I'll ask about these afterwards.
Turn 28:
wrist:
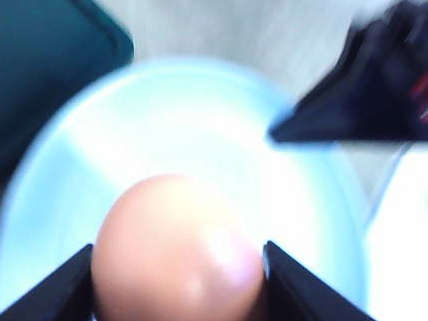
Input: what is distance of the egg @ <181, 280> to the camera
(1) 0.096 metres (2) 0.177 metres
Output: 1
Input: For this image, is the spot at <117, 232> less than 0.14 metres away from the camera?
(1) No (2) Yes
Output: 2
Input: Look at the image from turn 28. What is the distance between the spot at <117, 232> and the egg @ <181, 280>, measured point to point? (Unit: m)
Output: 0.020 metres
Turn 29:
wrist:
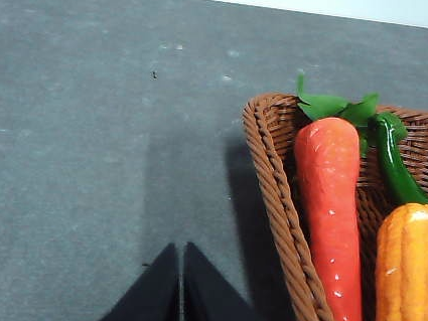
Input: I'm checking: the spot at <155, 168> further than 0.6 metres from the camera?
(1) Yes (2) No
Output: 2
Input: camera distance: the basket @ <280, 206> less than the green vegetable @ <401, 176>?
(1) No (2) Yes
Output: 2
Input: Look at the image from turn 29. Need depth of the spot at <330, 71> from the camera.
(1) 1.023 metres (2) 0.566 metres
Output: 2
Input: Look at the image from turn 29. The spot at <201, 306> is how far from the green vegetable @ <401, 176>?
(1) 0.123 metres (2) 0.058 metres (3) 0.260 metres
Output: 3
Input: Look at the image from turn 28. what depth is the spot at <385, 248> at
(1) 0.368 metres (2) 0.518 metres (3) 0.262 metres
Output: 1
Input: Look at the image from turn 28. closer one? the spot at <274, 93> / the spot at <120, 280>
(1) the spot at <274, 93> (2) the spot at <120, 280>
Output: 2
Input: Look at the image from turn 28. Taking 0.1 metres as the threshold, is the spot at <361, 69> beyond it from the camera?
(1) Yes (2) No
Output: 1
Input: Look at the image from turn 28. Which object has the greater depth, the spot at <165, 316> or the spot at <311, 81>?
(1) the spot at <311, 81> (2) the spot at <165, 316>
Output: 1
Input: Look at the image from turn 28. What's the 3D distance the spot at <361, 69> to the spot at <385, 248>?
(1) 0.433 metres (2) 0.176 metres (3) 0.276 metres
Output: 2
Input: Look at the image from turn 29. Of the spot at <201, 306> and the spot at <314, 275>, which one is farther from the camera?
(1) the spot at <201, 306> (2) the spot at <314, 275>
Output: 2
